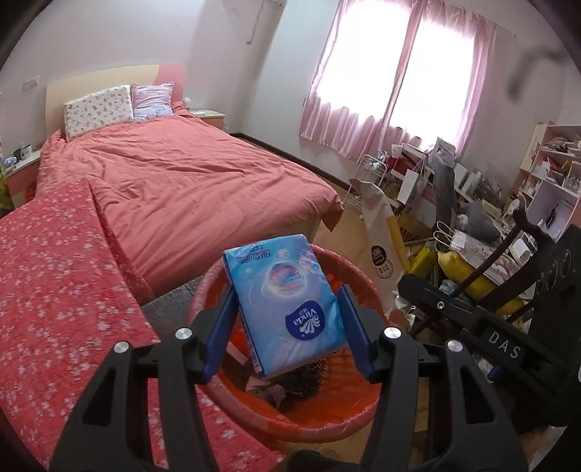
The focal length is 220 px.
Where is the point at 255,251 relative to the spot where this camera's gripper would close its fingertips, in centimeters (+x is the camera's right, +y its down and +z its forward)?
(-1.9, -2.7, -0.7)

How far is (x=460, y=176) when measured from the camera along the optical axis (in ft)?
4.528

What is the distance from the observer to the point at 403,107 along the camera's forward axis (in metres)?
1.622

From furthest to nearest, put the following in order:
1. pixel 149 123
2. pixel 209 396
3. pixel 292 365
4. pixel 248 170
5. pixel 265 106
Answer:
1. pixel 265 106
2. pixel 149 123
3. pixel 248 170
4. pixel 209 396
5. pixel 292 365

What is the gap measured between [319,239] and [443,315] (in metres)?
1.461

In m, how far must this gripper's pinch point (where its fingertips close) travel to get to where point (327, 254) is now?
0.214

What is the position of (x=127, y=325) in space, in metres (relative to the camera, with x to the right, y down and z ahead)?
(-0.159, 0.086, 0.163)

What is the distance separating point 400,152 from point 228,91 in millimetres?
2183

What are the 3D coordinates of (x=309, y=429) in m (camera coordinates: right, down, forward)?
(0.018, 0.172, 0.144)

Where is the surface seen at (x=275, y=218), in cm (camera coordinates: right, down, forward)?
(-5.4, -7.5, 84.2)

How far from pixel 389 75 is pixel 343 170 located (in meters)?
1.185

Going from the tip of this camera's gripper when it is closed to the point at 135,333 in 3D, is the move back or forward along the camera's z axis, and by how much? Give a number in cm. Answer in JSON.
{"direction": "forward", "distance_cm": 3.1}

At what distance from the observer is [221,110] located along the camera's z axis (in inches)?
95.81

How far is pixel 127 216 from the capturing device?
22.69 inches

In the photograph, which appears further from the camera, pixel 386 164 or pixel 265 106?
pixel 265 106

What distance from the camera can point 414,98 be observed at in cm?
152.1

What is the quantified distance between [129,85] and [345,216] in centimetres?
234.1

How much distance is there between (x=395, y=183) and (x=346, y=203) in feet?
1.772

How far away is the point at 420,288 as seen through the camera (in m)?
0.132

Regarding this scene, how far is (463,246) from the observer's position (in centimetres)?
72.2

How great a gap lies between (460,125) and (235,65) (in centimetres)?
258.5

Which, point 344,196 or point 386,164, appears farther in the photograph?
point 344,196

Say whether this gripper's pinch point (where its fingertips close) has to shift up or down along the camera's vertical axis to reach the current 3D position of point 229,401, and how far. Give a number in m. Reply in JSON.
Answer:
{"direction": "down", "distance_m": 0.107}

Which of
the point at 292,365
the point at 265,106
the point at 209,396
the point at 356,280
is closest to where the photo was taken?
the point at 292,365

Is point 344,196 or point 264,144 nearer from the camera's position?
point 344,196

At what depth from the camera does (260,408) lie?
163 millimetres

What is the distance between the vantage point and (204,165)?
100.6 centimetres
